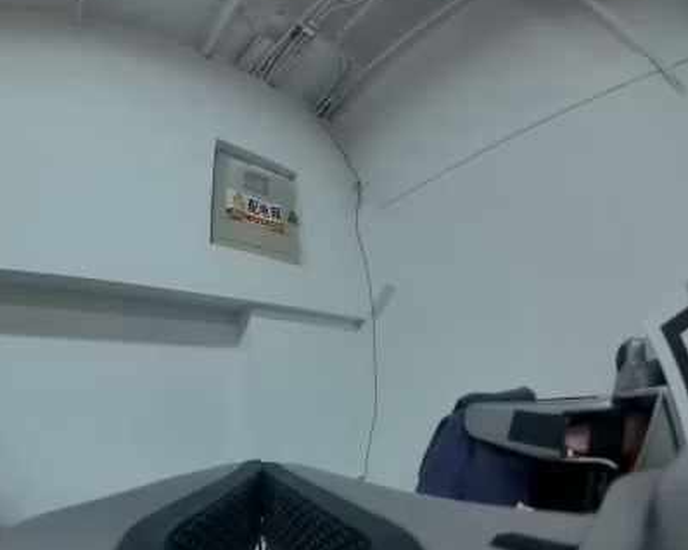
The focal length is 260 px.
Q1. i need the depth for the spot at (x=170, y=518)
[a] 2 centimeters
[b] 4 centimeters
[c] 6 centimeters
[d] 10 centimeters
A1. [b]

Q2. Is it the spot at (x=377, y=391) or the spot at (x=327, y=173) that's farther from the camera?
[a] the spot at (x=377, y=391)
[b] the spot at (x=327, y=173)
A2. [b]

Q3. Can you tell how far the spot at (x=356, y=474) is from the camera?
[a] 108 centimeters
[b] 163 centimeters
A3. [a]

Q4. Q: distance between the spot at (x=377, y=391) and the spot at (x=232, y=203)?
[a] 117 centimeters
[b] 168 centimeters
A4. [a]

